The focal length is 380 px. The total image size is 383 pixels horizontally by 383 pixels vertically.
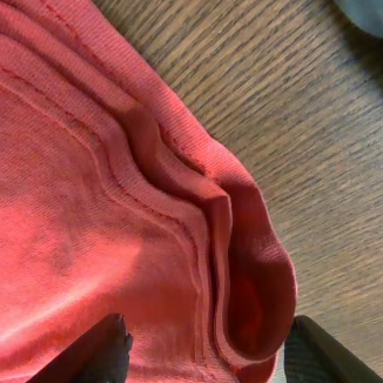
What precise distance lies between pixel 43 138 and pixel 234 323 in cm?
8.4

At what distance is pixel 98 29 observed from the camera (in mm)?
94

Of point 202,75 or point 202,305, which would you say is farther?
point 202,305

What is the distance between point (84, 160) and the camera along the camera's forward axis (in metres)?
0.11

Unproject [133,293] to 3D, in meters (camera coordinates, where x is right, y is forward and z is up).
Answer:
(-0.021, 0.139, -0.037)

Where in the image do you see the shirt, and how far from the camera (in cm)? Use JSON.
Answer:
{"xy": [9, 184], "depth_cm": 12.4}

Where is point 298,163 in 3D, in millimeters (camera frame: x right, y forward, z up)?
(31, 109, 8)

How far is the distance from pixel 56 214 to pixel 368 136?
98mm

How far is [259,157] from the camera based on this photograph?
110 millimetres

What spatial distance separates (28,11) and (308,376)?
0.10 metres

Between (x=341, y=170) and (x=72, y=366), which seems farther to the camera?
(x=341, y=170)

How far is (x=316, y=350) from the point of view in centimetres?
7.1

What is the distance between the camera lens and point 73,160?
4.51 inches

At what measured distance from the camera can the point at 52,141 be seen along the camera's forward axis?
11.2 centimetres

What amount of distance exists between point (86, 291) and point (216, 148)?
76 millimetres

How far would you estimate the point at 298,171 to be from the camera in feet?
0.36

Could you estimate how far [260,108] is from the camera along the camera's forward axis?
101 millimetres

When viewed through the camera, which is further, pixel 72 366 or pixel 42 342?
pixel 42 342
